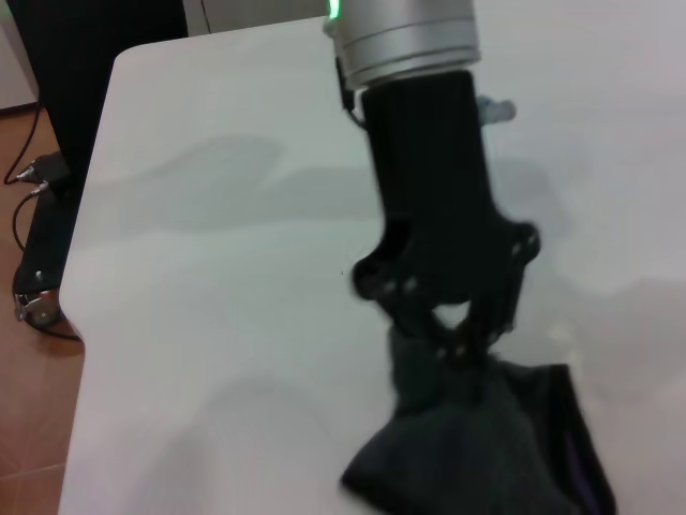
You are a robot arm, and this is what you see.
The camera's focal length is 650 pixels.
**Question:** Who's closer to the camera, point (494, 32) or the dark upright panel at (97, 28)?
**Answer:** Point (494, 32) is in front.

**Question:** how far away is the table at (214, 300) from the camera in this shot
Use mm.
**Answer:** Depth: 399 mm.

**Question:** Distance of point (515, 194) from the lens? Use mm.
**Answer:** I'd estimate 454 mm.

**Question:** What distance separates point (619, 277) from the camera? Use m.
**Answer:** That's 0.389 m.

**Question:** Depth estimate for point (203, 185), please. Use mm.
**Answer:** Somewhere near 490 mm.

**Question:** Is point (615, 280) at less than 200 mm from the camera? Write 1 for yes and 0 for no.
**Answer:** 0

